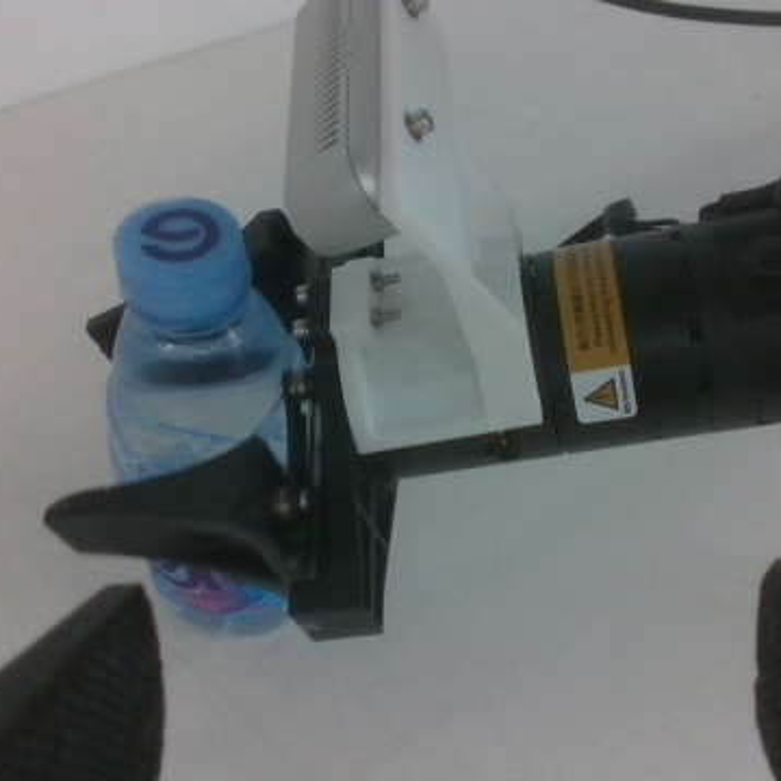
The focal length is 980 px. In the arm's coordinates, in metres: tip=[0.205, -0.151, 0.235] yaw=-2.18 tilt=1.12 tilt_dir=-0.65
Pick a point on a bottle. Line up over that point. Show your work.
Bottle: pixel (207, 350)
Spot straight below the gripper: below the image
Gap right in the image: about -0.056 m
Gap up in the image: about 0.121 m
Image right, in the arm's axes = (cos(yaw), sin(yaw)) = (cos(-2.18), sin(-2.18)) = (-0.572, -0.820)
Image up, in the arm's axes = (-sin(yaw), cos(yaw)) = (0.820, -0.572)
Move = gap right * image right + gap up * image up = -0.056 * (-0.572, -0.820) + 0.121 * (0.820, -0.572) = (0.131, -0.023) m
New position = tip + move = (0.205, -0.151) + (0.131, -0.023) = (0.336, -0.174) m
Distance to move = sqrt(0.131^2 + (-0.023)^2) = 0.133 m
Lined up before moving (within 0.02 m)? 0.133 >= 0.02, so no
